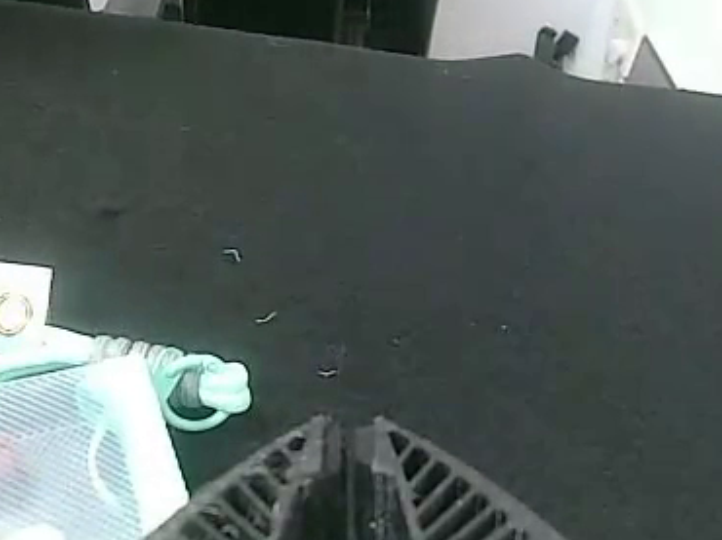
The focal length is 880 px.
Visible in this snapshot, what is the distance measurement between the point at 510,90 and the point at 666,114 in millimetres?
77

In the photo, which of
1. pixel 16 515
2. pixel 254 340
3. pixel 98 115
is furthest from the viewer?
pixel 98 115

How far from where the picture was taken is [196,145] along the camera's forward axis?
0.38 m

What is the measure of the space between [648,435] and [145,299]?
6.76 inches

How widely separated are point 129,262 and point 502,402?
13.9cm

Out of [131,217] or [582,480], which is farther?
[131,217]

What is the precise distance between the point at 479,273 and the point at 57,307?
0.15 meters

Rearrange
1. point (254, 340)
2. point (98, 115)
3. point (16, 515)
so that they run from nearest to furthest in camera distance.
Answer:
point (16, 515) < point (254, 340) < point (98, 115)

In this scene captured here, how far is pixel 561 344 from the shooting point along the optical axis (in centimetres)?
30.0

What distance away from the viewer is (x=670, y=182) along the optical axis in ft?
1.25

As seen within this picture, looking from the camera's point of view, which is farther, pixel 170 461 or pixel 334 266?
pixel 334 266

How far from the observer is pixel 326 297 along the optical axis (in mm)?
311

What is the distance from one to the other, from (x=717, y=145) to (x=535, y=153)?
90 mm

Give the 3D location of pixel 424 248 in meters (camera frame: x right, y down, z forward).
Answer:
(0.024, -0.008, 0.336)

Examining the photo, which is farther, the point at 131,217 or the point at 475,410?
the point at 131,217

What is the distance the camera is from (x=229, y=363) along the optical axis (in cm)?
27.2

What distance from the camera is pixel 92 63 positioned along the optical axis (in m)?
0.42

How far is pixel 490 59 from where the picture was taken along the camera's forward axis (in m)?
0.45

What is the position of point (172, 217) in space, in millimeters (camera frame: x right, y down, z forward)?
(-70, -19, 339)

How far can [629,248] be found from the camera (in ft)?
1.13

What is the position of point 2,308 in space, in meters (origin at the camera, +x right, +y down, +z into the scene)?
(-0.111, 0.013, 0.285)

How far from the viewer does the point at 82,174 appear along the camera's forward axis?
35.6 centimetres

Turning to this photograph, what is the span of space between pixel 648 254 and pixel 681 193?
0.163 feet
